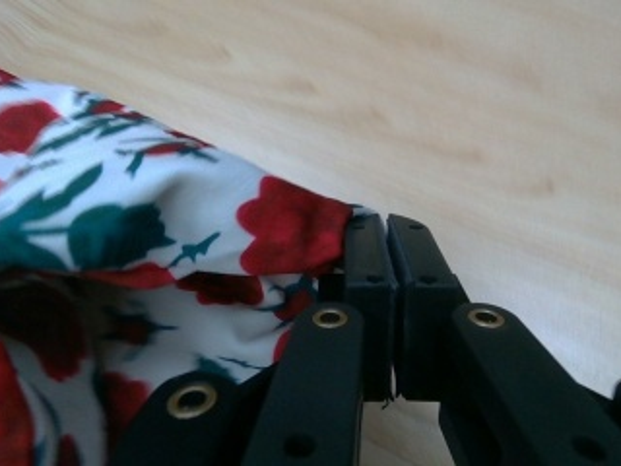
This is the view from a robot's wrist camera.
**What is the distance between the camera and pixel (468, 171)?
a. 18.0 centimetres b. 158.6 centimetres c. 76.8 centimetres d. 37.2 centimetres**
a.

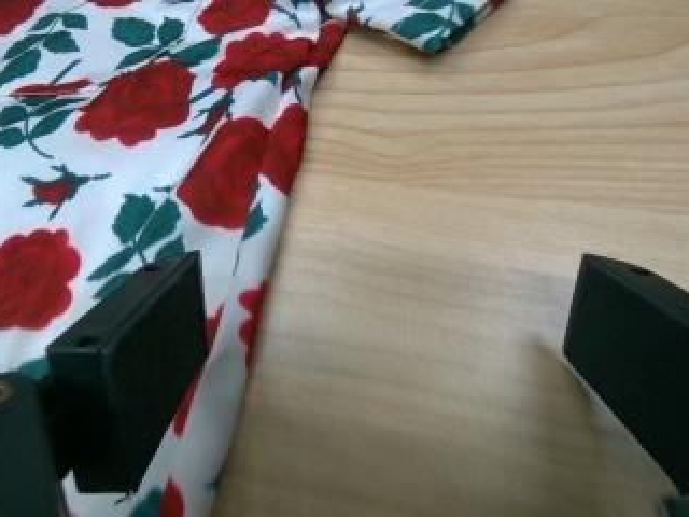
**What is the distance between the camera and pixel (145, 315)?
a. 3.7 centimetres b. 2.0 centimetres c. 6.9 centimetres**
c.

